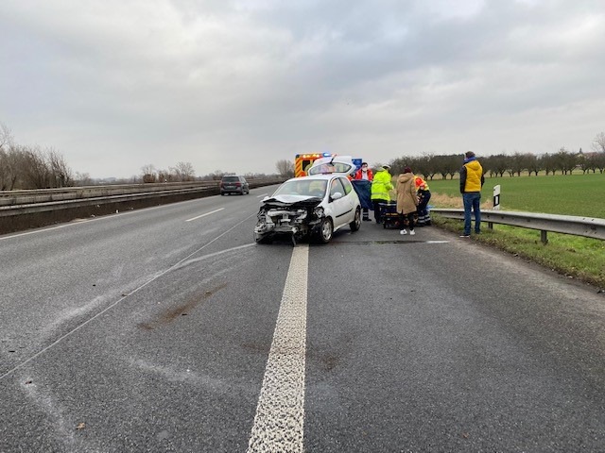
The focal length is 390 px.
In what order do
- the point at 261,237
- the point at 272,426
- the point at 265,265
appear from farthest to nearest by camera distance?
the point at 261,237 → the point at 265,265 → the point at 272,426

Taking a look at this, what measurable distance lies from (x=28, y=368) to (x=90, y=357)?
1.44 ft

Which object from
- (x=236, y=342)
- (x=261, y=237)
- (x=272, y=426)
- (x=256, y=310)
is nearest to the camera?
(x=272, y=426)

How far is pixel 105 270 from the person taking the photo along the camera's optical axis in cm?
652

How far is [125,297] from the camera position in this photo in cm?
505

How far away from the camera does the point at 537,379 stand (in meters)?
2.93

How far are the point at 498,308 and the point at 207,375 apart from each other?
3.34 m

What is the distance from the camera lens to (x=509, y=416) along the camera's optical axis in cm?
249

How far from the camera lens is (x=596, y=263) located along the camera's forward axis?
21.1 ft

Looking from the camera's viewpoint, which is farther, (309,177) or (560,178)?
(560,178)

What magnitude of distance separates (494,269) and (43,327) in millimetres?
6306

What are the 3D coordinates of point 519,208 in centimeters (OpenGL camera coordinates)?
(1169, 99, -2127)

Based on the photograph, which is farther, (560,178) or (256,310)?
(560,178)

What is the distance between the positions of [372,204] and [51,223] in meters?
10.8

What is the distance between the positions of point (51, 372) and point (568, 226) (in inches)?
321

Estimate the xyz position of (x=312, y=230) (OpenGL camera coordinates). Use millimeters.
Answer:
(219, -94, -8703)

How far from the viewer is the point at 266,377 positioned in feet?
9.93

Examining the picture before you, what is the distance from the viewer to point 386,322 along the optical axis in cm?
412

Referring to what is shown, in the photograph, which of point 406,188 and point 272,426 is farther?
point 406,188

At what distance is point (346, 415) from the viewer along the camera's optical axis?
8.21ft

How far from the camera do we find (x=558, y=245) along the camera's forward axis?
845cm

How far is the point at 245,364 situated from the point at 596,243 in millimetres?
10929

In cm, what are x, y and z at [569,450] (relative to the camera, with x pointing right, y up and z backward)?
(147, -123, -217)
